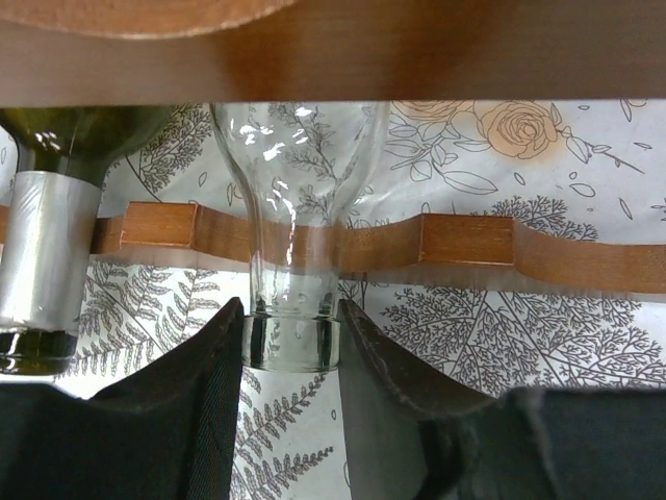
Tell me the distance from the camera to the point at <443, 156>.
The point at <443, 156> sits about 0.184 m away.
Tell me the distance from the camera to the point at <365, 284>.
Roughly 0.172 m.
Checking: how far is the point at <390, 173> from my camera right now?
Roughly 0.185 m.
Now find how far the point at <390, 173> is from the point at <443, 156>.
They're about 0.022 m apart.
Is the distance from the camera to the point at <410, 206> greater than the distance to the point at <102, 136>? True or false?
True
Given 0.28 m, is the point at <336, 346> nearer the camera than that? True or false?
True
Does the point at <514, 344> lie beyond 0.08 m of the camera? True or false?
True
